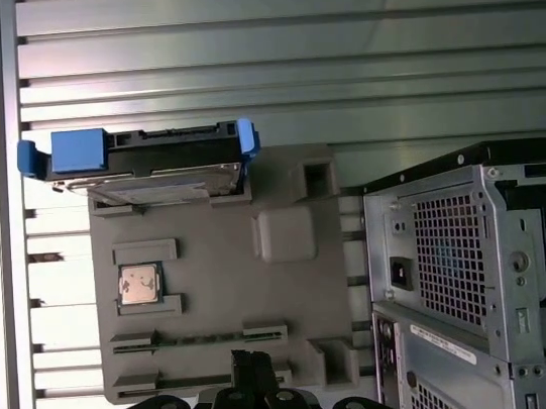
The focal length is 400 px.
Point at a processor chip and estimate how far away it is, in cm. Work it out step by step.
Pixel: (138, 282)
Endpoints: (120, 285), (160, 282)
Size in the image = √((160 - 120)² + (285 - 282)²) = 40 px
Actual size ≈ 3.4 cm
Distance from the camera = focal length × actual size / size in the image = 400 × 3.4 / 40 = 34.0 cm
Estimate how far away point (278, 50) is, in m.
0.36
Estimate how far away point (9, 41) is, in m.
0.36
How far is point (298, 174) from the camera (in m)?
0.31
